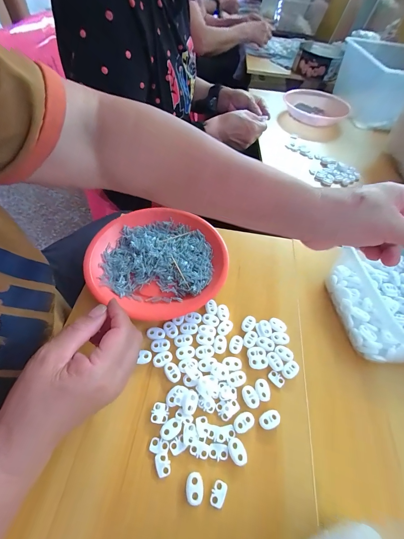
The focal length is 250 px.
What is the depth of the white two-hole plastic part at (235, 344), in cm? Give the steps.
Endpoints: (236, 335), (236, 354)
True size ≈ 2.3 cm
Apparent size = 354 - 335 = 19 px
Distance = focal length × true size / apparent size = 250 × 2.3 / 19 = 30.3 cm
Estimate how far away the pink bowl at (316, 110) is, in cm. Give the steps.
Endpoints: (283, 97), (349, 112)
True size ≈ 20.9 cm
Apparent size = √((349 - 283)² + (112 - 97)²) = 68 px
Distance = focal length × true size / apparent size = 250 × 20.9 / 68 = 76.8 cm
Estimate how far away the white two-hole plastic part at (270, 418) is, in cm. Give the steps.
Endpoints: (258, 420), (280, 420)
True size ≈ 2.3 cm
Apparent size = 280 - 258 = 22 px
Distance = focal length × true size / apparent size = 250 × 2.3 / 22 = 26.1 cm
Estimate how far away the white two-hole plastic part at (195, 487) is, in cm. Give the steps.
Endpoints: (194, 471), (194, 506)
True size ≈ 3.1 cm
Apparent size = 506 - 471 = 35 px
Distance = focal length × true size / apparent size = 250 × 3.1 / 35 = 22.1 cm
